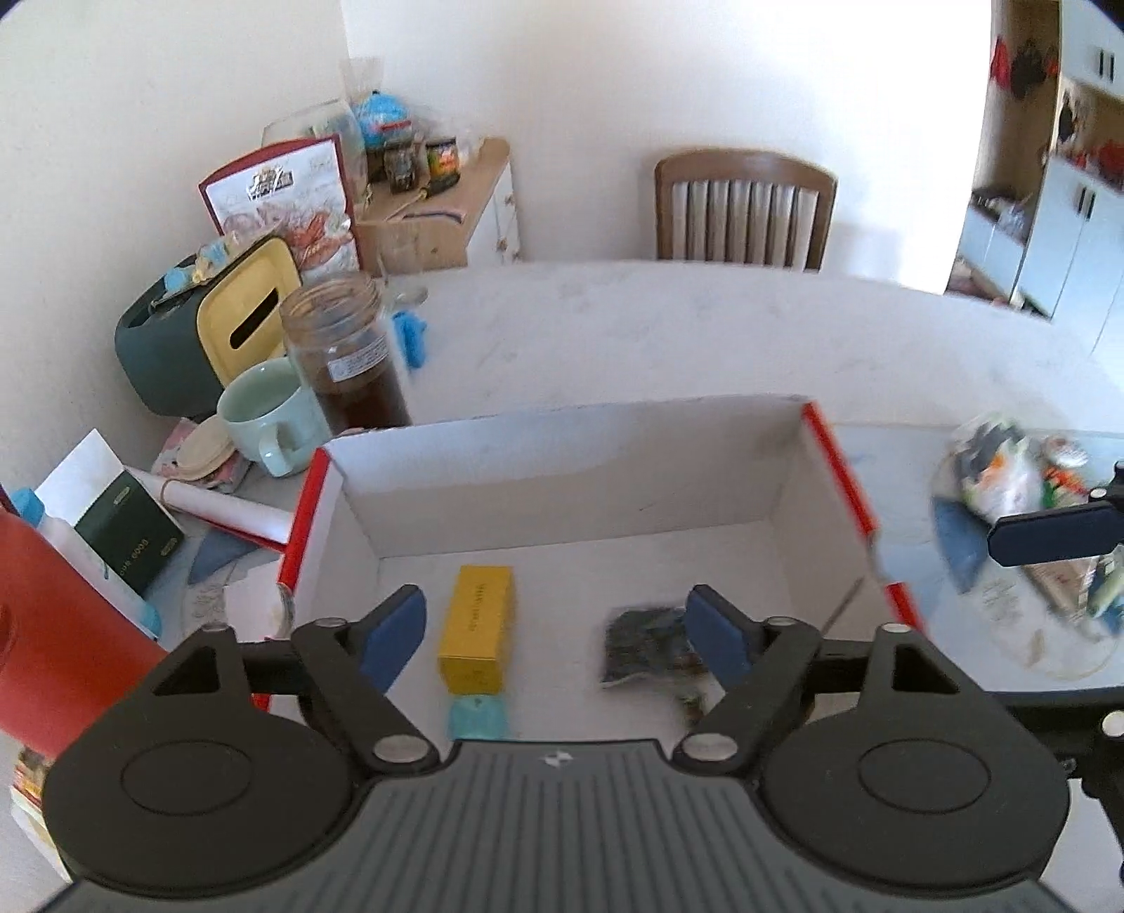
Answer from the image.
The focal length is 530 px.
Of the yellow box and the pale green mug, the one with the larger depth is the pale green mug.
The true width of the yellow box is 0.034 m.
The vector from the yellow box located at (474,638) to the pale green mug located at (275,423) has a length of 0.232 m.
